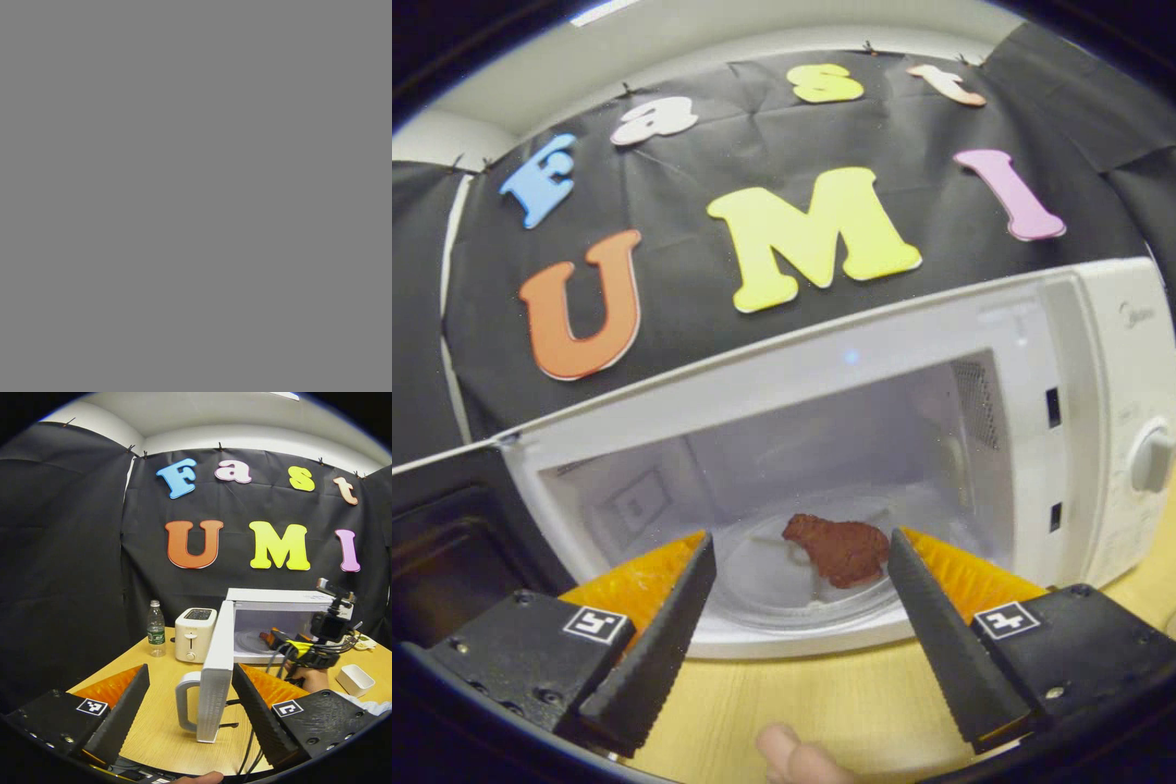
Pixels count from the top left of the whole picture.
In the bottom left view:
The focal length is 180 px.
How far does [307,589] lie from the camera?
0.810 metres

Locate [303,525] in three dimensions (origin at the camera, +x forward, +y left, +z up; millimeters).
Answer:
(795, -614, 405)

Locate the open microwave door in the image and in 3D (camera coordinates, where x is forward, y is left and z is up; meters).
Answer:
(216,669), at (0.130, -0.017, -0.077)

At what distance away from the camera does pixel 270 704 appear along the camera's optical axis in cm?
7.3

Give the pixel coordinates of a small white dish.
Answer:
[355, 679]

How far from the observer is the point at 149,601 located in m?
0.911

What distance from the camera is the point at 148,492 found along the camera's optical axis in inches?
33.67

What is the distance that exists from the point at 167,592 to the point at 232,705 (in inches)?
26.84

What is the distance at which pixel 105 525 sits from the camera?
720mm

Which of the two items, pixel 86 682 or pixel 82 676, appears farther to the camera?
pixel 82 676

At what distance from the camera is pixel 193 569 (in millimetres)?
887

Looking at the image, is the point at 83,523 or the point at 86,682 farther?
the point at 83,523

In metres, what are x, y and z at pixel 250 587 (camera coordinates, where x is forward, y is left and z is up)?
(0.870, -0.280, 0.005)

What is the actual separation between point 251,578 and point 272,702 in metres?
0.841

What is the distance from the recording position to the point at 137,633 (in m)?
0.915

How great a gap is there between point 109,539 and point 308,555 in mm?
1049

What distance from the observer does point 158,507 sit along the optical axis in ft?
2.857

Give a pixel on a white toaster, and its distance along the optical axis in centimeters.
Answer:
(195, 633), 48.6 centimeters

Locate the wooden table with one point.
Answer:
(160, 729)

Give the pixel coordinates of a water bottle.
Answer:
(155,630)

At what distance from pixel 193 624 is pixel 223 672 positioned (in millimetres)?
363

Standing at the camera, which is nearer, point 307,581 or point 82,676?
point 82,676
